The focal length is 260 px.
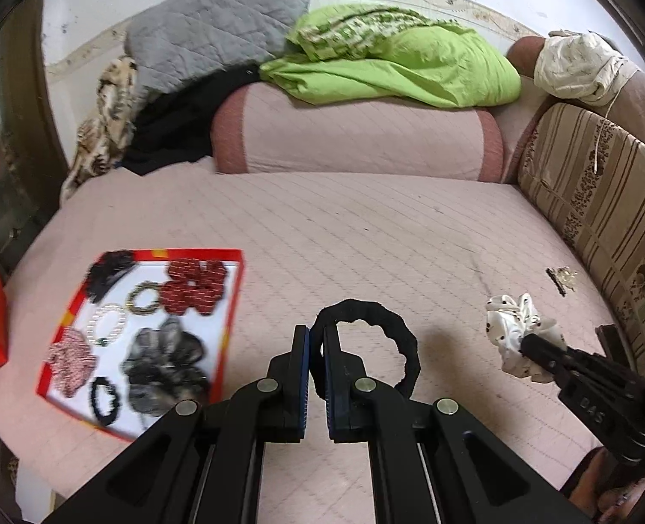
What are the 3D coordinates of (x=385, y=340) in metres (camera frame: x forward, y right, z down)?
(0.285, 0.073, 0.089)

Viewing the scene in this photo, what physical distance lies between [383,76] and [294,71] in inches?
8.14

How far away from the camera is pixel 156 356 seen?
0.649 feet

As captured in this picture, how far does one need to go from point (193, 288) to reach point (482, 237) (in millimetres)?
476

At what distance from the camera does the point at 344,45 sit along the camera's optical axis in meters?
0.465

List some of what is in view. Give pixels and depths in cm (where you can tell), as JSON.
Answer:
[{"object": "black hair tie", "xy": [372, 347]}, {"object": "pearl-like bracelet", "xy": [107, 323]}, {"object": "beaded ring", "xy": [143, 298]}, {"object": "pink bed", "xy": [361, 236], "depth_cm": 41.4}]

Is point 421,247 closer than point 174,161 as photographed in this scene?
Yes

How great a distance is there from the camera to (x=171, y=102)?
545mm

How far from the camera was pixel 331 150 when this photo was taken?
1.917ft

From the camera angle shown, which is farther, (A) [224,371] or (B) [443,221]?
(B) [443,221]

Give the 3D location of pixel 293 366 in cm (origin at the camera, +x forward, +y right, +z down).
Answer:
(9.0, -1.0, 3.8)

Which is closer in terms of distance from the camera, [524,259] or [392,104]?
[524,259]

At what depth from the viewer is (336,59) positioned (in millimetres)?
514

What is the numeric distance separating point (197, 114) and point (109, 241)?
39.3 centimetres

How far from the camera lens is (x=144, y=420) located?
18.5cm

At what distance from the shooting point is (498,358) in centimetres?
25.7

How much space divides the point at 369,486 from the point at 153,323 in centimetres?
30.1

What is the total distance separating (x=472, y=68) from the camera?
45.2cm
